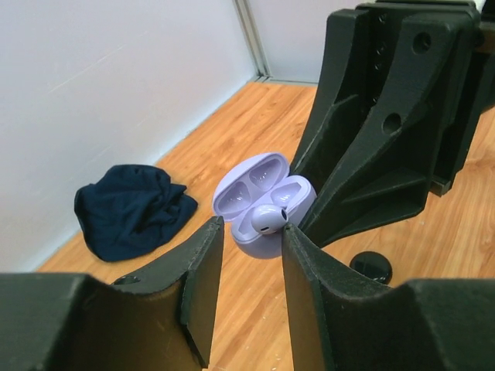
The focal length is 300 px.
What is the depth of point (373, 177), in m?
0.154
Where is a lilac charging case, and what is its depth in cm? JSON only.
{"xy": [258, 181], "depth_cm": 16.0}
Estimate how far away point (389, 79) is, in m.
0.131
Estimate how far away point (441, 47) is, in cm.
11.3
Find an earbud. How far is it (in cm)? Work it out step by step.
Position in the image: (268, 219)
Edges: (251, 219), (287, 219)
Size in pixels = 287 - 251 = 36 px
Physical size ≈ 1.7 cm
Depth = focal length · physical size / size in pixels = 300 · 1.7 / 36 = 14.2 cm
